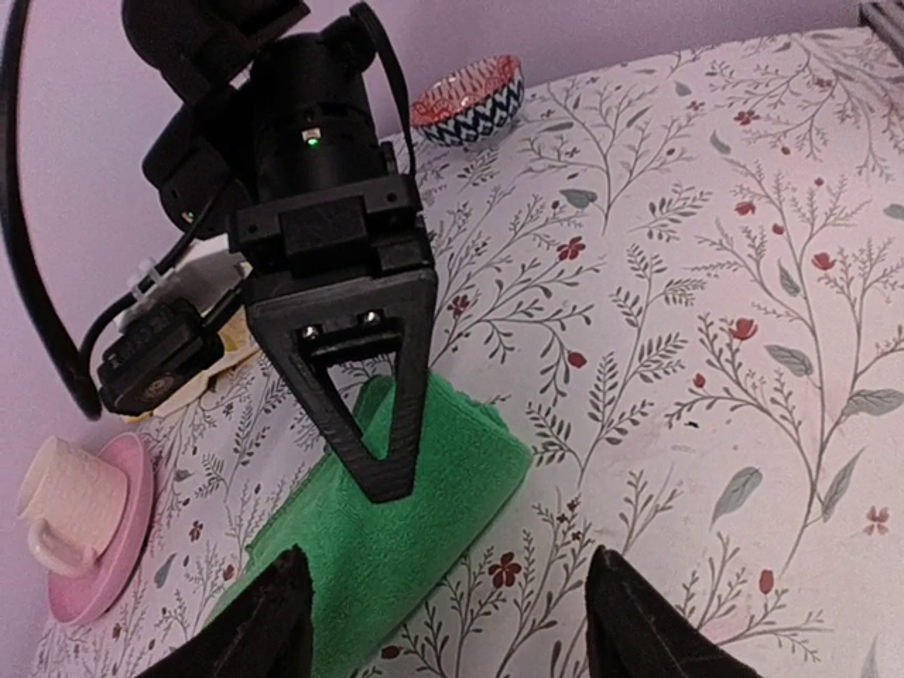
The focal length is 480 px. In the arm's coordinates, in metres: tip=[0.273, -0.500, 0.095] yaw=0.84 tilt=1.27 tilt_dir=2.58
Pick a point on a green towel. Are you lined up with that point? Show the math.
Green towel: at (377, 557)
Where the gripper would land if lowered straight down: (568, 625)
Error right in the image: about -0.053 m
Error up in the image: about 0.025 m
Image right, in the arm's axes = (cos(yaw), sin(yaw)) = (cos(0.84), sin(0.84)) = (0.667, 0.745)
Image up, in the arm's axes = (-sin(yaw), cos(yaw)) = (-0.745, 0.667)
Move = error right * image right + error up * image up = -0.053 * (0.667, 0.745) + 0.025 * (-0.745, 0.667) = (-0.054, -0.023) m
New position = tip + move = (0.273, -0.500) + (-0.054, -0.023) = (0.219, -0.523) m
Length of the move = sqrt((-0.054)^2 + (-0.023)^2) = 0.059 m
Lined up (within 0.02 m)? 0.059 >= 0.02, so no
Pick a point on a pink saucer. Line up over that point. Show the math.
Pink saucer: at (82, 592)
Where the gripper would land if lowered straight down: (568, 625)
Error right in the image: about -0.420 m
Error up in the image: about 0.017 m
Image right, in the arm's axes = (cos(yaw), sin(yaw)) = (cos(0.84), sin(0.84)) = (0.667, 0.745)
Image up, in the arm's axes = (-sin(yaw), cos(yaw)) = (-0.745, 0.667)
Move = error right * image right + error up * image up = -0.420 * (0.667, 0.745) + 0.017 * (-0.745, 0.667) = (-0.293, -0.302) m
New position = tip + move = (0.273, -0.500) + (-0.293, -0.302) = (-0.020, -0.802) m
Length of the move = sqrt((-0.293)^2 + (-0.302)^2) = 0.421 m
Lined up before the move (within 0.02 m)? 0.421 >= 0.02, so no
